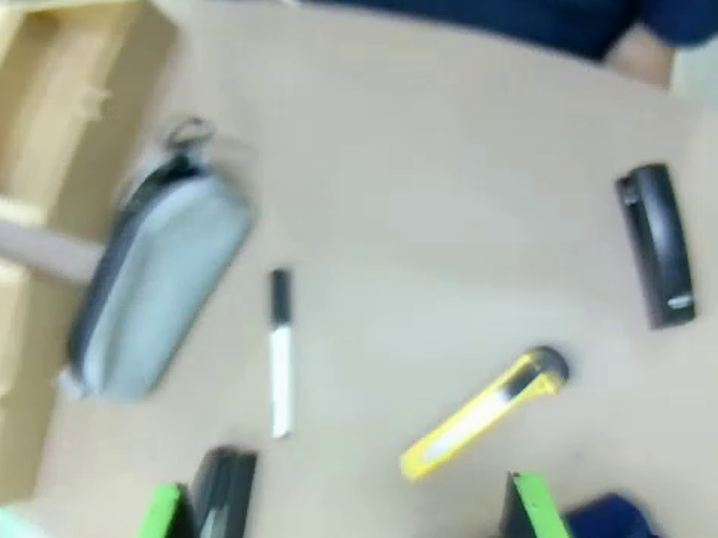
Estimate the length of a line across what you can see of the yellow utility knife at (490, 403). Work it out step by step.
Real size ≈ 14.7 cm
Opposite edges: (399, 462), (562, 358)
Size in the image = √((562 − 399)² + (462 − 358)²) = 193 px
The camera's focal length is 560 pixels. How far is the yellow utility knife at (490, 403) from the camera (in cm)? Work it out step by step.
Distance = focal length × real size ÷ size in the image = 560 × 14.7 ÷ 193 = 42.7 cm
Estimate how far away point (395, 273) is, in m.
0.429
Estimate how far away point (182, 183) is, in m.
0.395
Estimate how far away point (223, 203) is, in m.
0.421
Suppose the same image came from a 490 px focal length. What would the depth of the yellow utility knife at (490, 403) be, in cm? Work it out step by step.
Distance = focal length × real size ÷ size in the image = 490 × 14.7 ÷ 193 = 37.3 cm
